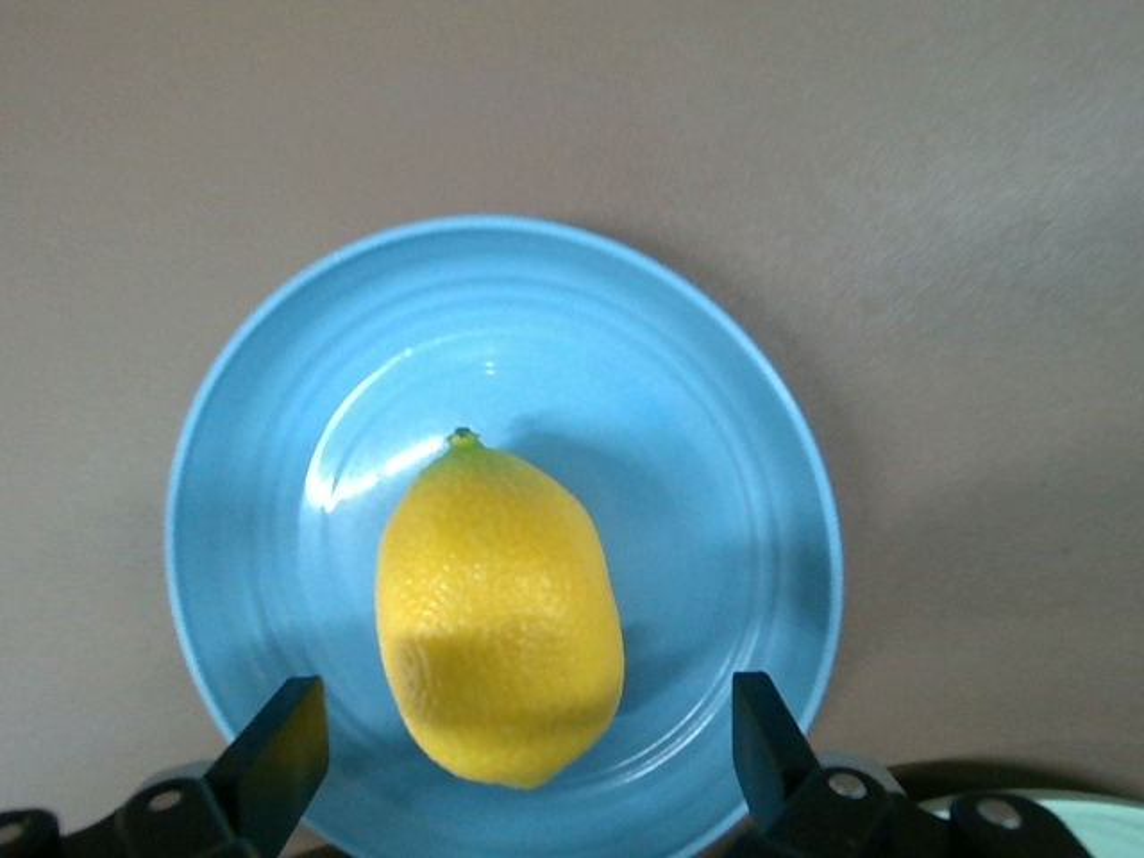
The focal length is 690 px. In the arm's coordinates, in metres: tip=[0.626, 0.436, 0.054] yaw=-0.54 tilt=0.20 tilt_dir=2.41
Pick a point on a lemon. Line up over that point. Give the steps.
Lemon: pixel (501, 615)
Going straight down, the gripper lands at: (530, 683)
Gap right in the picture ≈ -0.003 m
Gap up in the picture ≈ 0.021 m
Picture right, in the arm's axes = (cos(yaw), sin(yaw)) = (cos(-0.54), sin(-0.54)) = (0.858, -0.514)
Picture up, in the arm's axes = (-sin(yaw), cos(yaw)) = (0.514, 0.858)
Move = gap right × picture right + gap up × picture up = -0.003 × (0.858, -0.514) + 0.021 × (0.514, 0.858) = (0.008, 0.020) m
Goal = tip + move = (0.626, 0.436) + (0.008, 0.020) = (0.634, 0.456) m
Distance to move = √(0.008² + 0.020²) = 0.022 m
Lined up before the move (within 0.02 m)? 0.022 ≥ 0.02, so no
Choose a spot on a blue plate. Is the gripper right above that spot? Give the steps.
Blue plate: pixel (715, 447)
Going straight down, the gripper lands at: (530, 683)
Gap right in the picture ≈ 0.043 m
Gap up in the picture ≈ 0.053 m
Picture right, in the arm's axes = (cos(yaw), sin(yaw)) = (cos(-0.54), sin(-0.54)) = (0.858, -0.514)
Picture up, in the arm's axes = (-sin(yaw), cos(yaw)) = (0.514, 0.858)
Move = gap right × picture right + gap up × picture up = 0.043 × (0.858, -0.514) + 0.053 × (0.514, 0.858) = (0.064, 0.023) m
Goal = tip + move = (0.626, 0.436) + (0.064, 0.023) = (0.690, 0.459) m
Distance to move = √(0.064² + 0.023²) = 0.068 m
Lined up (within 0.02 m)? 0.068 ≥ 0.02, so no
